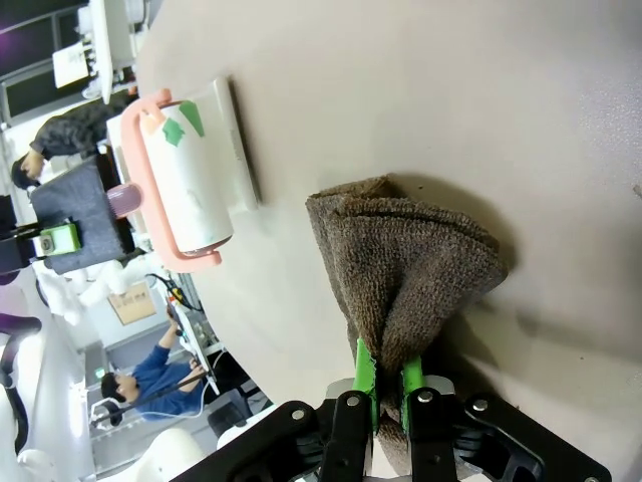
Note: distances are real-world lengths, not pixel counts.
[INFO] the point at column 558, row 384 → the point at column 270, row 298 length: 10.7 inches
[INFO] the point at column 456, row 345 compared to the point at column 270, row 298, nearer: the point at column 456, row 345
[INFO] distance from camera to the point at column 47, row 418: 109.8 inches
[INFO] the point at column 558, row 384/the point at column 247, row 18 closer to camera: the point at column 558, row 384
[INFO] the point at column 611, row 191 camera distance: 3.1 inches
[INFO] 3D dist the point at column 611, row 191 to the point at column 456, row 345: 3.9 inches
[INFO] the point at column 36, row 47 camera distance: 139.4 inches
